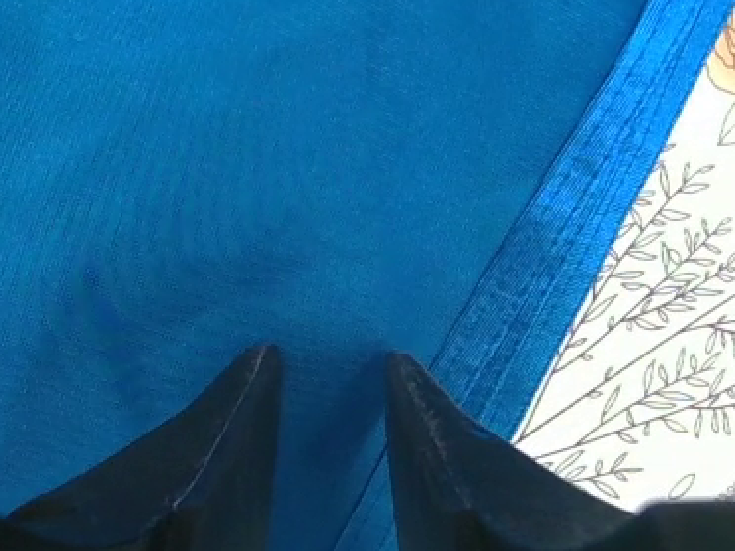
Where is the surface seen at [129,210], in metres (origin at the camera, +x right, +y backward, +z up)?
(-0.042, -0.136, 0.012)

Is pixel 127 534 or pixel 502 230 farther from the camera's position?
pixel 502 230

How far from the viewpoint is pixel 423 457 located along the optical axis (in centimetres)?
9.2

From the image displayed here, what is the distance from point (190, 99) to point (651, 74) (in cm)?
8.4

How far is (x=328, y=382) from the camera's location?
0.15 m

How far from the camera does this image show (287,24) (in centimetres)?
13.2

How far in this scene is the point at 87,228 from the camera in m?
0.14

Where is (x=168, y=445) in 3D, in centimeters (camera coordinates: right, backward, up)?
(-2.4, -9.3, -2.1)

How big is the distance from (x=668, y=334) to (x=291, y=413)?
83 millimetres

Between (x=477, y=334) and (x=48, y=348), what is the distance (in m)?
0.08

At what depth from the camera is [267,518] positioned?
130 mm

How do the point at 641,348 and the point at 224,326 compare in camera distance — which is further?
the point at 641,348

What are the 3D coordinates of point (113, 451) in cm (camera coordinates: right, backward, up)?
(-4.9, -14.9, -3.4)

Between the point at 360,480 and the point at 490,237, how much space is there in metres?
0.06

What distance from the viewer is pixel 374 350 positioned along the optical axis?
15.2 cm

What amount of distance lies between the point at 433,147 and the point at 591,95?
0.103 ft

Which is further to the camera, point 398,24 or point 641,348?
point 641,348

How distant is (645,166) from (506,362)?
0.05 m

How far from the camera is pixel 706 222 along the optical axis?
0.16 metres

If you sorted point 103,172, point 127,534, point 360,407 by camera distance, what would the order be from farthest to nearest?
point 360,407 > point 103,172 > point 127,534

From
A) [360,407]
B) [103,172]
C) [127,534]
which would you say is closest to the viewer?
[127,534]

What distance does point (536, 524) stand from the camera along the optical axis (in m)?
0.07

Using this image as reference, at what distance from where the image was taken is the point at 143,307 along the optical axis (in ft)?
0.46
